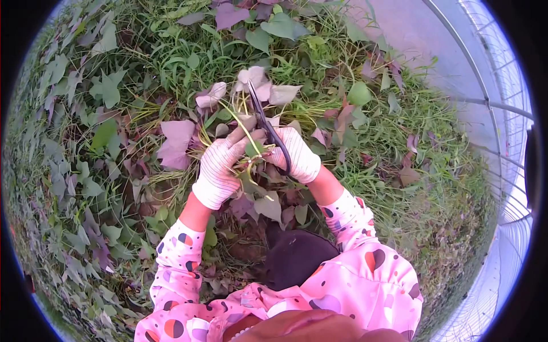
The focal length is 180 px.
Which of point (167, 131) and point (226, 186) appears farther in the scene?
point (167, 131)

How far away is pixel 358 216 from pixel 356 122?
24.5 cm

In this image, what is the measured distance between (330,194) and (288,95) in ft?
0.826

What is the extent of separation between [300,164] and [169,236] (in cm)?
29.8

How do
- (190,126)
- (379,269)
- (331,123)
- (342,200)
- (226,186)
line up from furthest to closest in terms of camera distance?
(331,123) → (190,126) → (342,200) → (226,186) → (379,269)

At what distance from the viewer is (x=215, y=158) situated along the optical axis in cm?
26.4

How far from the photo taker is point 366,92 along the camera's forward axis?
39.8 centimetres

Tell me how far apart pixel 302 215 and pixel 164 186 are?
0.465m

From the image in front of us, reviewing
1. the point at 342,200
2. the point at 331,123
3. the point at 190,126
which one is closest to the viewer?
the point at 342,200

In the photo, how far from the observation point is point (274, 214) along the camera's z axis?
40.8 cm

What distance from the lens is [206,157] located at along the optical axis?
10.94 inches

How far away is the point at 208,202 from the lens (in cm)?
28.6

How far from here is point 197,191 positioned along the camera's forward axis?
0.290 metres

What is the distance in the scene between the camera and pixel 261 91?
0.384 m

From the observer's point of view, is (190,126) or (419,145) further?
(419,145)

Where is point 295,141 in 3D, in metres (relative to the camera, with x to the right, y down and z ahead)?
(0.041, -0.045, 0.285)

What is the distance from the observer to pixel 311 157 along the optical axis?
0.295 m

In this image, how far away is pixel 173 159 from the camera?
0.383 m

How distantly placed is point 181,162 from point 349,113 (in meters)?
0.433

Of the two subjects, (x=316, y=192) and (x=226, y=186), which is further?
(x=316, y=192)

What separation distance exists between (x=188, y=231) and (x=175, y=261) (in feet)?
0.256

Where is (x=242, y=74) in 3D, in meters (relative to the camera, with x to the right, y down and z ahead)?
(-0.061, -0.207, 0.342)

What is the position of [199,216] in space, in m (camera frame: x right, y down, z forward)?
(-0.131, 0.087, 0.298)
